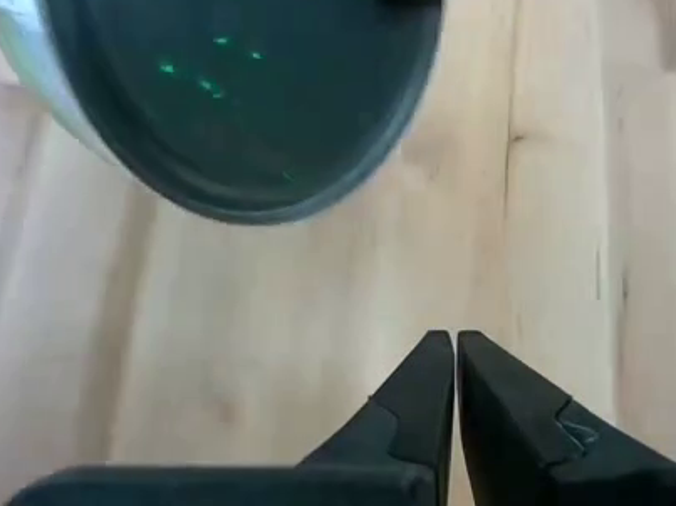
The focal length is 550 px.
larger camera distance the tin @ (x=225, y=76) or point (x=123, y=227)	point (x=123, y=227)
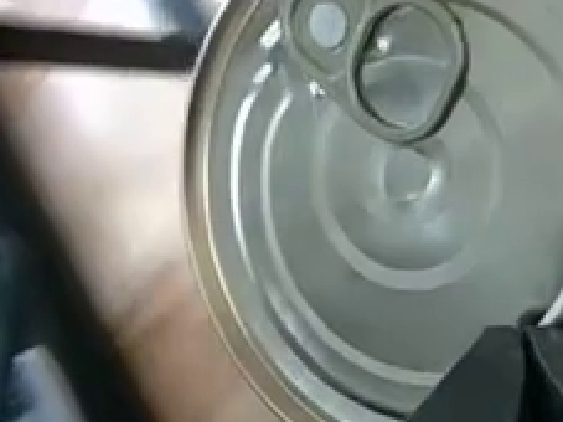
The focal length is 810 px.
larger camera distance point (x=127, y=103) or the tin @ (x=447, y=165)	point (x=127, y=103)
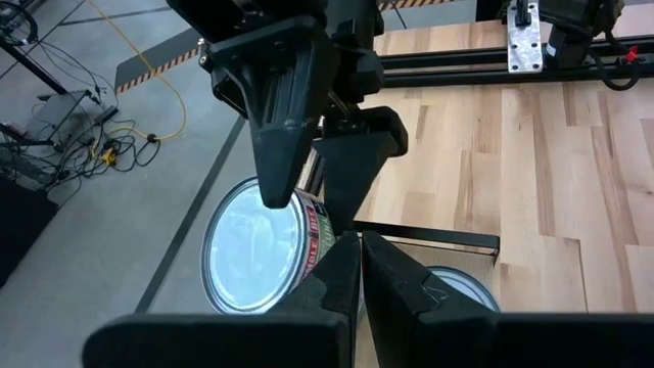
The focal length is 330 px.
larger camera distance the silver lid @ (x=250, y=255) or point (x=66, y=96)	point (x=66, y=96)
